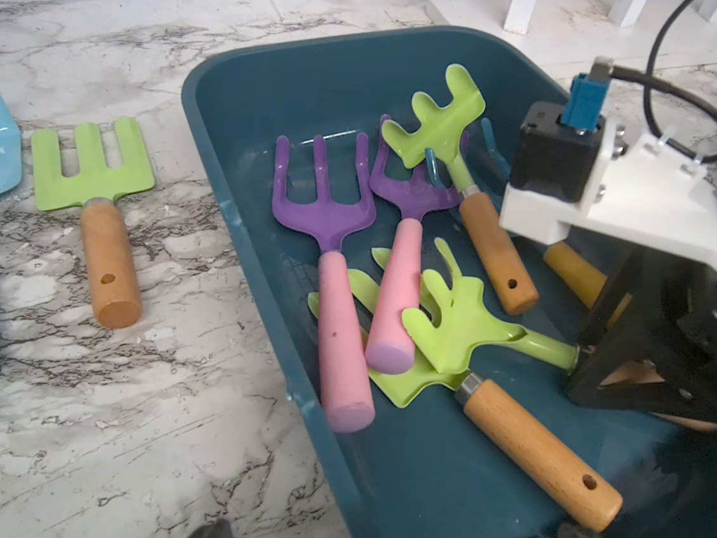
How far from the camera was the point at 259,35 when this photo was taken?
44.7 centimetres

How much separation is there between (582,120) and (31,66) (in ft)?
1.409

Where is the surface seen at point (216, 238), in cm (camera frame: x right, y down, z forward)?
(-9.2, -1.7, 28.9)

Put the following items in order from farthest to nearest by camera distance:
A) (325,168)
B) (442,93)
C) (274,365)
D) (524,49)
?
1. (524,49)
2. (442,93)
3. (325,168)
4. (274,365)

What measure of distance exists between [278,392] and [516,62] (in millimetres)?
280

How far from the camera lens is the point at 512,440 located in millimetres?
195

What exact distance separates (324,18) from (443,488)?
45.8cm

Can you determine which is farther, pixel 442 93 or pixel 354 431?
pixel 442 93

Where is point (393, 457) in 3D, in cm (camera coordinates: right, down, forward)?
(1.8, 8.8, 20.5)

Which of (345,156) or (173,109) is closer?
(345,156)

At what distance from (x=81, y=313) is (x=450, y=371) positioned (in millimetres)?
207

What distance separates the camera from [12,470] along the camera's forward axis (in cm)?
19.9

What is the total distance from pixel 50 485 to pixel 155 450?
0.043 m

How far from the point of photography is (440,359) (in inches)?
8.75

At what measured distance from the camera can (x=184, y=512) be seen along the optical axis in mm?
191

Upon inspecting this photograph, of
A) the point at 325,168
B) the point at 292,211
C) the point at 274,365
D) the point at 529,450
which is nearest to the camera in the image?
the point at 529,450

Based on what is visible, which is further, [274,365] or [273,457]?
[274,365]

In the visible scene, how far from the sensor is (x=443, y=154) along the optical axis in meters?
0.313

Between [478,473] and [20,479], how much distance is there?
210mm

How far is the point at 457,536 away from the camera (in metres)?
0.186

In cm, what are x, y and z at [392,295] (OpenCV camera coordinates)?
(1.9, 1.4, 22.6)

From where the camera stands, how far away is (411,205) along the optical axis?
0.303 metres

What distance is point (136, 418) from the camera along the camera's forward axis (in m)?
0.216
